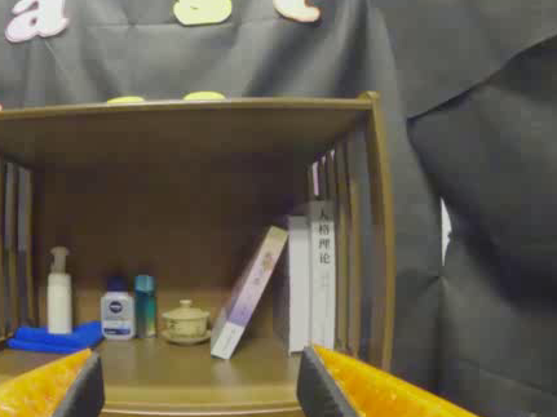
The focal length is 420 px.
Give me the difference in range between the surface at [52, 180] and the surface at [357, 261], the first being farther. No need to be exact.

167 millimeters.

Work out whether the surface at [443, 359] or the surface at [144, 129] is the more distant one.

The surface at [443, 359].

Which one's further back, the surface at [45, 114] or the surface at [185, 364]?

The surface at [185, 364].

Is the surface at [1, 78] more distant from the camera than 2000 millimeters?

No.

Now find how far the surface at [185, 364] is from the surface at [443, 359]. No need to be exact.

785 millimeters.

